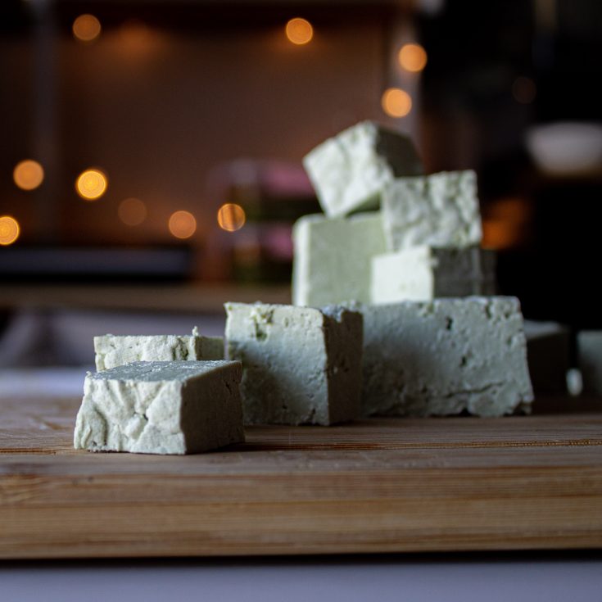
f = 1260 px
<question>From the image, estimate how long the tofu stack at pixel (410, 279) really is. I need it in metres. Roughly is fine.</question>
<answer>0.09 m</answer>
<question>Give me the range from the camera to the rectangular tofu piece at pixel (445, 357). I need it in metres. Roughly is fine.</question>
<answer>0.35 m</answer>
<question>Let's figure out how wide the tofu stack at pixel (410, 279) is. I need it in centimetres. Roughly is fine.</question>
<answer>6 cm</answer>
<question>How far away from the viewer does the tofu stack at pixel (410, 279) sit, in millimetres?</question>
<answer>372 mm</answer>
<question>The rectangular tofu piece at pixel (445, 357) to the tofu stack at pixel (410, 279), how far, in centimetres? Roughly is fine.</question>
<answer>3 cm</answer>
